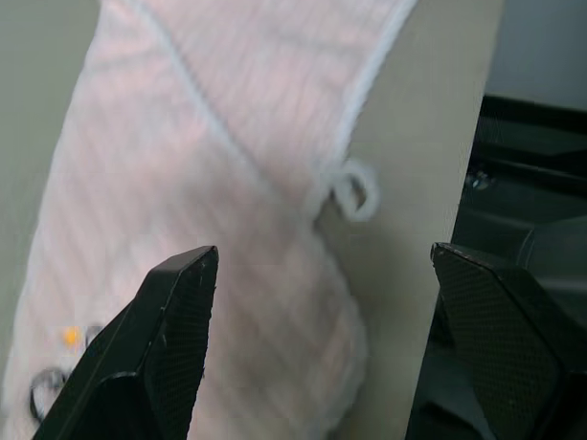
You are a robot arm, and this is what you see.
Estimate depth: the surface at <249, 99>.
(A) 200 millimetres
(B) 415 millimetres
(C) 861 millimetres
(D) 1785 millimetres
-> (A) 200 millimetres
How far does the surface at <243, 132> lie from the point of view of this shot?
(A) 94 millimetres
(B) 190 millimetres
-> (B) 190 millimetres
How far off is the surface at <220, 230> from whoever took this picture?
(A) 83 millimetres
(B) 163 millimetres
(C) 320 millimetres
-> (B) 163 millimetres
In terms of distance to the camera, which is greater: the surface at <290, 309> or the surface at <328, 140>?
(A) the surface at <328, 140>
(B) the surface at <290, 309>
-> (A) the surface at <328, 140>
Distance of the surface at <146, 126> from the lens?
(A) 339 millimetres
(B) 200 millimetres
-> (B) 200 millimetres
